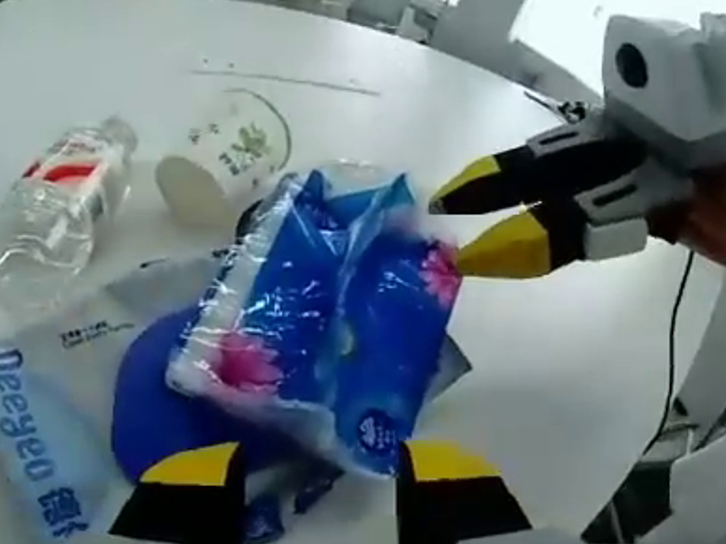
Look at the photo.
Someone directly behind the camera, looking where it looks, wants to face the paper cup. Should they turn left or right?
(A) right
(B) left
B
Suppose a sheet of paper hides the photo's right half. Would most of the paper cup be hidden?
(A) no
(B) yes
A
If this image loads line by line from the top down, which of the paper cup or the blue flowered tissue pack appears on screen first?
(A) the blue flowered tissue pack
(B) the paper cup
B
